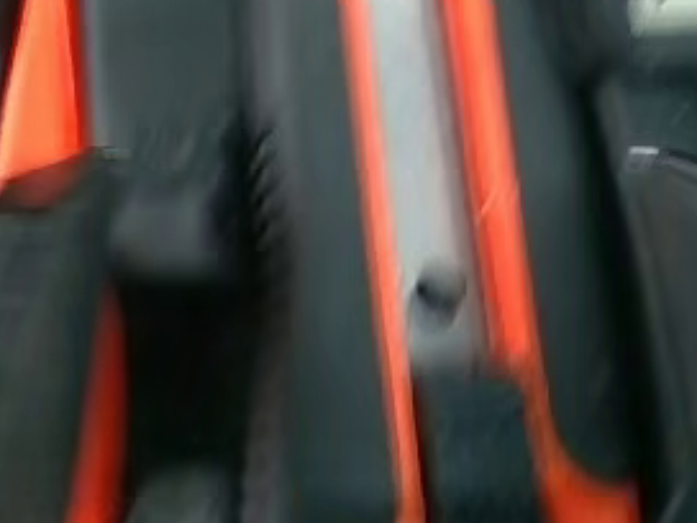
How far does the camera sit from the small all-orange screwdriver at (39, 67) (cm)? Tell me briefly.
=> Looks like 11.0cm.
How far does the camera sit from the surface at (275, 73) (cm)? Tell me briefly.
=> Looks like 10.5cm.
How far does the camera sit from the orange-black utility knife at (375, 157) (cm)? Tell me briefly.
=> Looks like 10.5cm.
